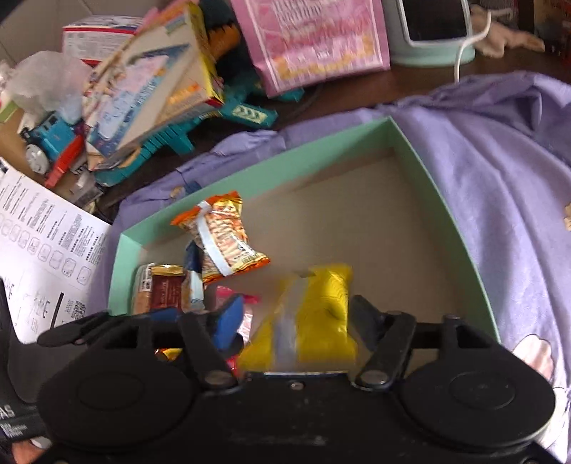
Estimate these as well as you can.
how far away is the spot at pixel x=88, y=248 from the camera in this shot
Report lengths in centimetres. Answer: About 50.0 centimetres.
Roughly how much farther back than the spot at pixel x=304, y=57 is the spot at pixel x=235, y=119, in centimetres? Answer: About 6.1 centimetres.
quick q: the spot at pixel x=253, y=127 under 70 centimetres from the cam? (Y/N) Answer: Y.
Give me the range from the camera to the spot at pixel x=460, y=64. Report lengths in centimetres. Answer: About 31.0 centimetres.
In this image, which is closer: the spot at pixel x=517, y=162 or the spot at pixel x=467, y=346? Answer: The spot at pixel x=467, y=346.
